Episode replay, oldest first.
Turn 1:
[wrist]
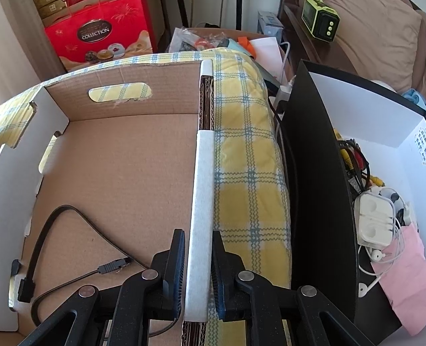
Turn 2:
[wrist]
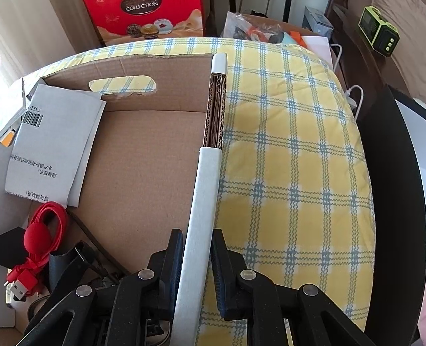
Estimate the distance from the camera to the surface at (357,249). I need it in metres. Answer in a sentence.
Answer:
The distance from the camera to the surface at (357,249) comes out to 0.127 meters.
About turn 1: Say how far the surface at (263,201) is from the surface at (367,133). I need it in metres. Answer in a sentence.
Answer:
The direct distance between the surface at (263,201) and the surface at (367,133) works out to 0.274 meters.
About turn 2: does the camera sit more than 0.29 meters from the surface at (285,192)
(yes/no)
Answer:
no
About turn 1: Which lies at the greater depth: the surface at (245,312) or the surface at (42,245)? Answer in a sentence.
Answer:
Of the pair the surface at (245,312) and the surface at (42,245), the one farther out is the surface at (42,245).
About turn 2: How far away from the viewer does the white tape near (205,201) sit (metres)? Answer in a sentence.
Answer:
The distance between the lens and the white tape near (205,201) is 0.079 meters.
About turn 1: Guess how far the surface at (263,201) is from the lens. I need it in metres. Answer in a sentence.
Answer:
The photo places the surface at (263,201) at a depth of 0.156 meters.
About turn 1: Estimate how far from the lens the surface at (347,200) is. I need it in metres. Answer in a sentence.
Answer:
The estimated depth of the surface at (347,200) from the camera is 0.116 meters.
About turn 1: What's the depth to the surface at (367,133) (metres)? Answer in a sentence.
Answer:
The range from the camera to the surface at (367,133) is 0.277 meters.
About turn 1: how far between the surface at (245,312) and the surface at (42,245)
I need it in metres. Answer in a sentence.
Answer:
A string stretched from the surface at (245,312) to the surface at (42,245) would measure 0.173 meters.
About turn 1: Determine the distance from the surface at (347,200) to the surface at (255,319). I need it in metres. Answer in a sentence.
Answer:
The Euclidean distance from the surface at (347,200) to the surface at (255,319) measures 0.103 meters.
